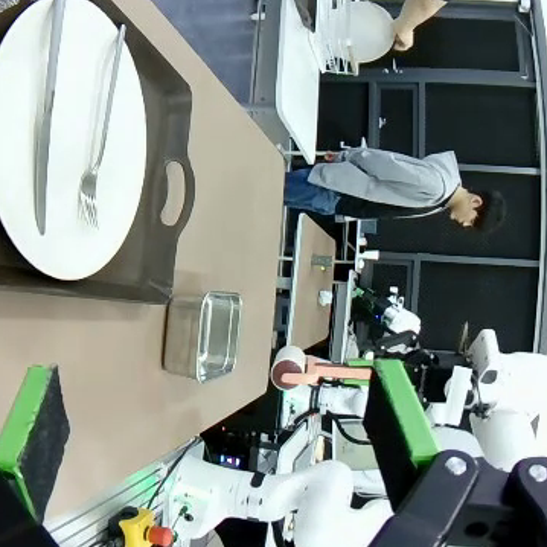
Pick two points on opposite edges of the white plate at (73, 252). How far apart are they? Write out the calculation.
Real size ≈ 23.7 cm
Edge pixels: (64, 12), (64, 279)
Size in pixels = 279 − 12 = 267 px
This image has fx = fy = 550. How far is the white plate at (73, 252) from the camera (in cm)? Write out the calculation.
Distance = focal length × real size ÷ size in pixels = 550 × 23.7 ÷ 267 = 48.8 cm
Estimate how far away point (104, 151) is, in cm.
53.2
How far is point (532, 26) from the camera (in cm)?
392.3
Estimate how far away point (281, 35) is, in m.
1.47
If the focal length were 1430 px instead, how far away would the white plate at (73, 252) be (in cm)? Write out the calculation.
Distance = focal length × real size ÷ size in pixels = 1430 × 23.7 ÷ 267 = 126.9 cm
